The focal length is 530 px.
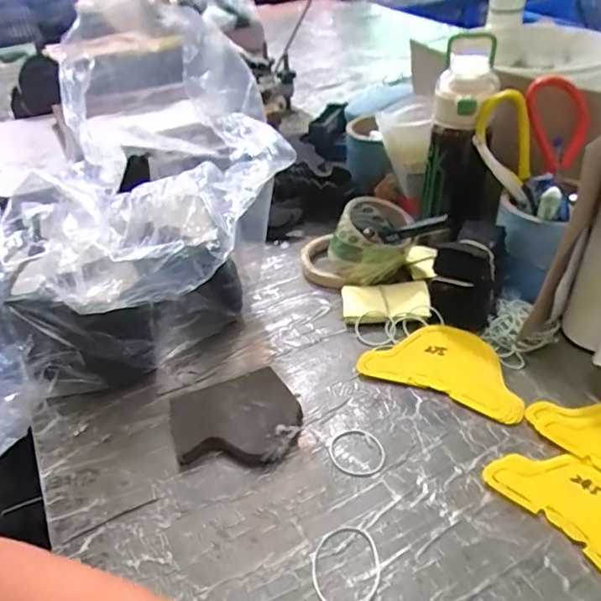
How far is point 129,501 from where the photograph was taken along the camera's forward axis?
1.363 feet

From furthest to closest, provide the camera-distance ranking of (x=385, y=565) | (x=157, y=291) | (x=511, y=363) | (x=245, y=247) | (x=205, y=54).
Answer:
(x=205, y=54) → (x=245, y=247) → (x=511, y=363) → (x=157, y=291) → (x=385, y=565)

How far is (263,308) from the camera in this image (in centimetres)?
60.2

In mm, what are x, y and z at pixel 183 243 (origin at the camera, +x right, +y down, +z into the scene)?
(-84, -41, 379)

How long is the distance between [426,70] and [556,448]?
512mm

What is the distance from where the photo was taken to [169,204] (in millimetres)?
433

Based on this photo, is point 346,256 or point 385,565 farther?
point 346,256

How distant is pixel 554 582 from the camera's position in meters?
0.36

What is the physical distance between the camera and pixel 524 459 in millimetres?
429

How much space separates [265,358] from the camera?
0.53 metres

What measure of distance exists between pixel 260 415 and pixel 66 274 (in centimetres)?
20.2

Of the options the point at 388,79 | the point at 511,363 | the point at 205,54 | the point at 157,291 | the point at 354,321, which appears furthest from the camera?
the point at 388,79

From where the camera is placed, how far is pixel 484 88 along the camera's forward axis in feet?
1.80

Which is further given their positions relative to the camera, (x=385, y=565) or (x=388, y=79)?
(x=388, y=79)

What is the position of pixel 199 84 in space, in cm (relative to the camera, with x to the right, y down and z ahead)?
(-21.2, -45.3, 111.0)

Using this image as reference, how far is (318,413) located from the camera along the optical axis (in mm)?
480

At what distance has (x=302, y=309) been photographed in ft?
1.96

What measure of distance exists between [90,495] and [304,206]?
436mm

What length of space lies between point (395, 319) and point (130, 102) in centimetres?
77.0

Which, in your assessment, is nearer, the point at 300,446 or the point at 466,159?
the point at 300,446

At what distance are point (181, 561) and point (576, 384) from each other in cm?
37.4

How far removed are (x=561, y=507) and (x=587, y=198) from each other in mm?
243

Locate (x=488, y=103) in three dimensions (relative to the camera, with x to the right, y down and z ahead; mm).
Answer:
(188, -197, 531)
